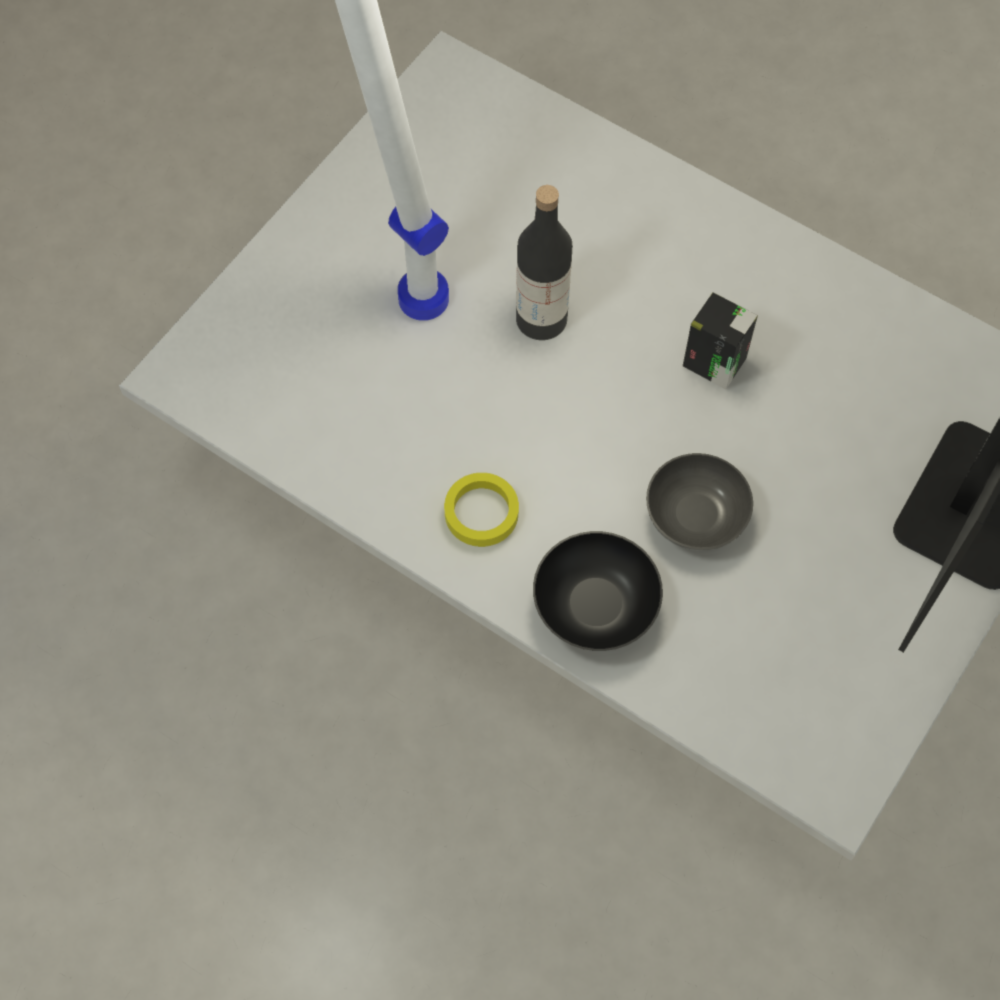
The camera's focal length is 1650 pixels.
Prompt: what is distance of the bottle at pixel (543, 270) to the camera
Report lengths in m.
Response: 2.2 metres

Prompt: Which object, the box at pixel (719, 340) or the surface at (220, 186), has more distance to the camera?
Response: the surface at (220, 186)

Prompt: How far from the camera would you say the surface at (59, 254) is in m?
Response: 3.2 metres

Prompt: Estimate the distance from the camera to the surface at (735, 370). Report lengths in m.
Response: 2.4 metres

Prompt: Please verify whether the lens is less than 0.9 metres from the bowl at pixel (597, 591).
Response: nope

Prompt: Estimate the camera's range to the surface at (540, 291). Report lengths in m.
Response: 2.3 metres

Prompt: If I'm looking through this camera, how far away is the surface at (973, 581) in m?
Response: 2.2 metres

